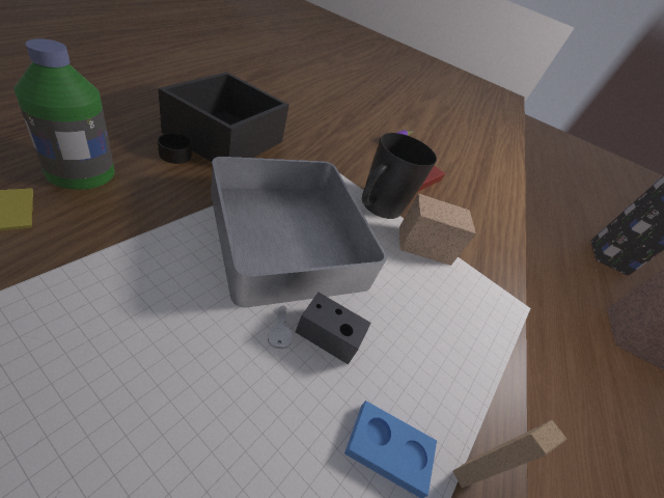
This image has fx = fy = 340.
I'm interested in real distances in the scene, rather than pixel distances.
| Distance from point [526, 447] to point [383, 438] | 10.9 centimeters |
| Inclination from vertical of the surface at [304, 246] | 90 deg |
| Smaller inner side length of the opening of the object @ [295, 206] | 15.9 centimeters |
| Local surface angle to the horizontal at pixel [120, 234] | 1 deg |
